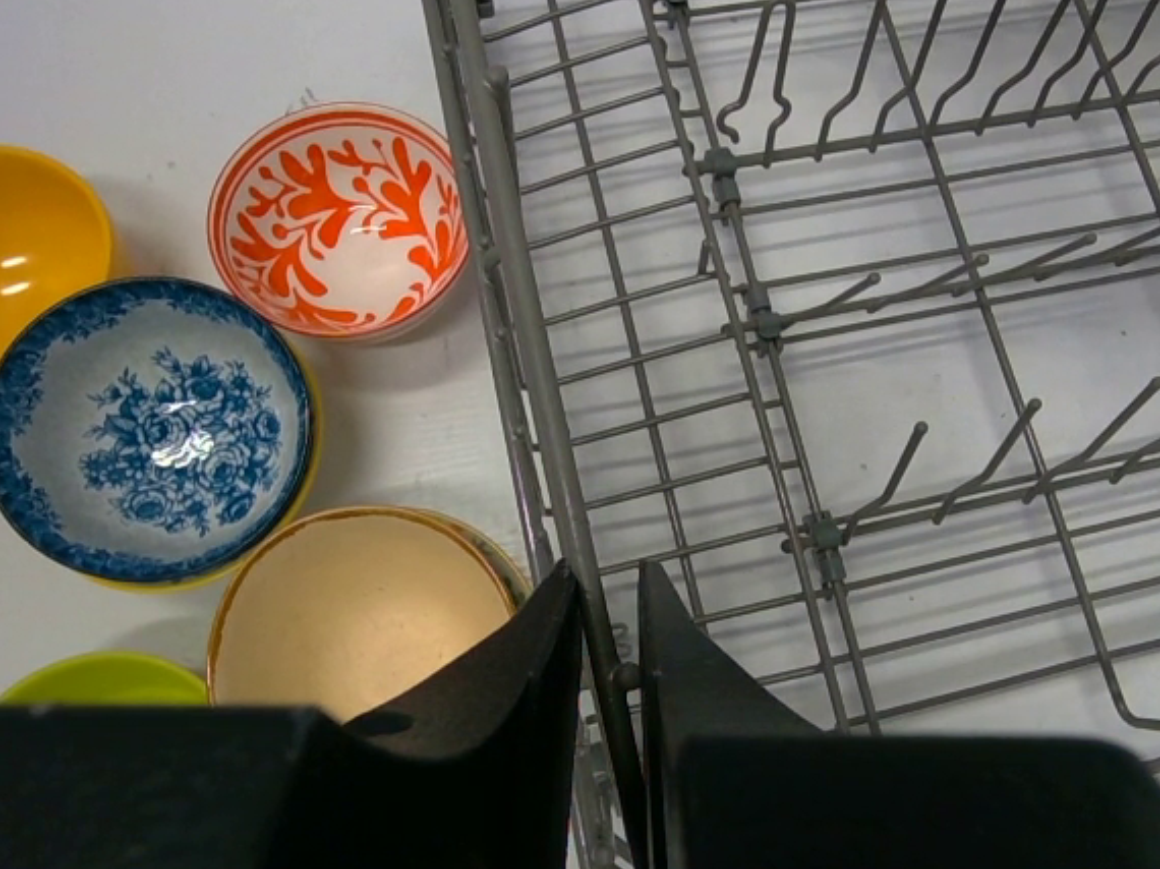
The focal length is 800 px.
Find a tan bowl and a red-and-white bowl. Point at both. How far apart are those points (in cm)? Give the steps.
Tan bowl: at (359, 599), depth: about 31.7 cm
Red-and-white bowl: at (336, 230), depth: about 38.6 cm
Difference across the image: about 17.3 cm
Depth difference = 38.6 - 31.7 = 6.9 cm
Total distance = sqrt(difference across the image^2 + depth difference^2) = sqrt(17.3^2 + 6.9^2) = 18.6 cm
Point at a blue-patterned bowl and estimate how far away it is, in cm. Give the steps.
Pixel: (155, 406)
Edges: (154, 277), (154, 583)
Size in the image = 583 - 277 = 306 px
Actual size: about 12.2 cm
Distance = focal length * actual size / size in the image = 800 * 12.2 / 306 = 31.9 cm
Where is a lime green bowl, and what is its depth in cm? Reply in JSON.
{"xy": [98, 678], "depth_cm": 30.7}
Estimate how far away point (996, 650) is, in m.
0.37
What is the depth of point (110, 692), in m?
0.31
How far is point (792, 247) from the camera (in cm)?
40.8
